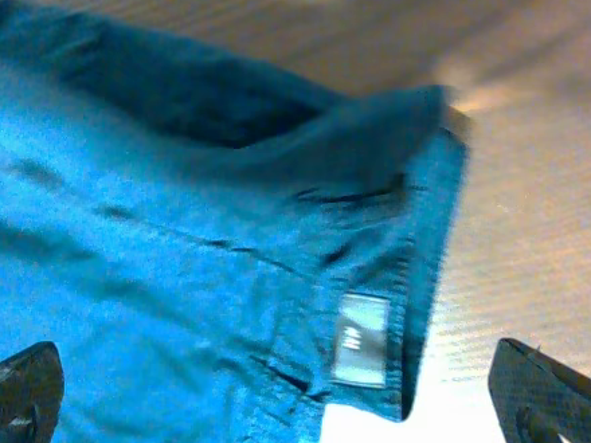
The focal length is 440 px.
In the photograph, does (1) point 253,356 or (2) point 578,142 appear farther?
(1) point 253,356

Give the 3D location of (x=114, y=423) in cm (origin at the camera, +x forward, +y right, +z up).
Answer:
(27.1, -11.5, -12.9)

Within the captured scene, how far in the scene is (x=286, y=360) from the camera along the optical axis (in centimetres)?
24.3

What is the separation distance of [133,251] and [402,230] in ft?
0.49

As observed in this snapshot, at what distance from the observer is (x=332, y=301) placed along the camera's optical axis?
0.762 feet

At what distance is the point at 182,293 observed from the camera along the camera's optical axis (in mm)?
248

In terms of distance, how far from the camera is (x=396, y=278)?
224mm

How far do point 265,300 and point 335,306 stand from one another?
0.126 feet

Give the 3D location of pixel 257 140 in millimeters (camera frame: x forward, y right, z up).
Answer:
(232, -21, 43)

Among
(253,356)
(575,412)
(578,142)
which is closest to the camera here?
(575,412)

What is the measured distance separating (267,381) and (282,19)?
197 mm

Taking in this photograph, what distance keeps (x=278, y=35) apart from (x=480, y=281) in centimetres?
16.2

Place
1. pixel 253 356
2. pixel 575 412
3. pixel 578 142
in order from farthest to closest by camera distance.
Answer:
pixel 253 356
pixel 578 142
pixel 575 412

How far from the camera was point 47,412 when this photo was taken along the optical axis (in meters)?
0.09

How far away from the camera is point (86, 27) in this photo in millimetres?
241

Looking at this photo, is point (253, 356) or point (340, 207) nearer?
point (340, 207)

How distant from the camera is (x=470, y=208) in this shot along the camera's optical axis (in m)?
0.22

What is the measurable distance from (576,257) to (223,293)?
7.04 inches

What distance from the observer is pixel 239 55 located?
22.9 centimetres

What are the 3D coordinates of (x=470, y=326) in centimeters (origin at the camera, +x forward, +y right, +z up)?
(22.8, 8.9, -5.4)

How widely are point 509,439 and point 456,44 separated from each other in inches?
7.03

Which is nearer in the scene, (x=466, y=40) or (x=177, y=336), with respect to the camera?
(x=466, y=40)

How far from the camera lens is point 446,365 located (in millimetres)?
233
